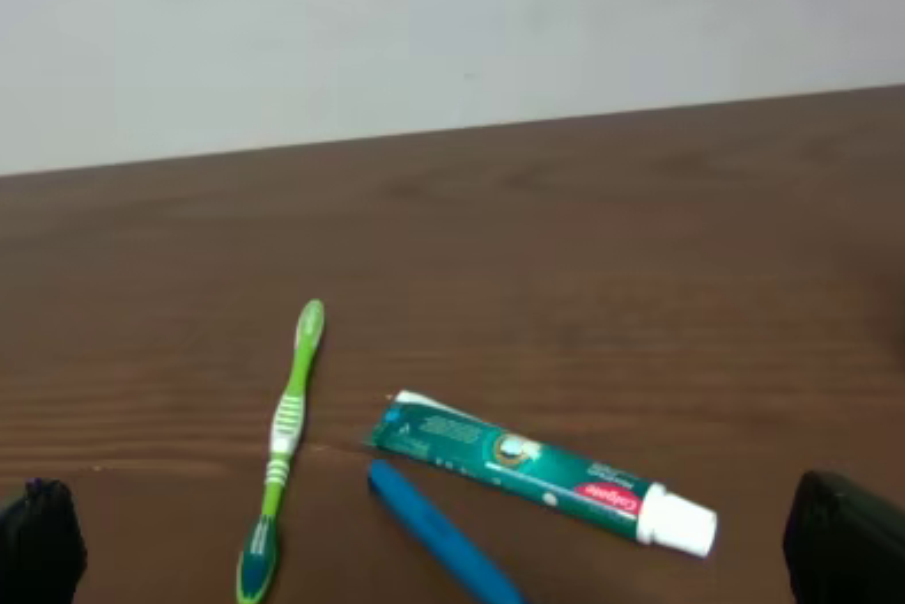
Question: Looking at the picture, what's the actual width of the teal toothpaste tube, in cm? Answer in JSON.
Answer: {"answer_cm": 2.2}

Question: Depth estimate for the toothbrush at pixel (258, 554), please. [cm] Answer in JSON.
Answer: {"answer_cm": 27.4}

Question: which of the blue razor and the teal toothpaste tube does the camera see from farther away
Answer in JSON.
Answer: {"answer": "teal toothpaste tube"}

Question: how long is the teal toothpaste tube
[cm] Answer in JSON.
Answer: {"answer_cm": 14.0}

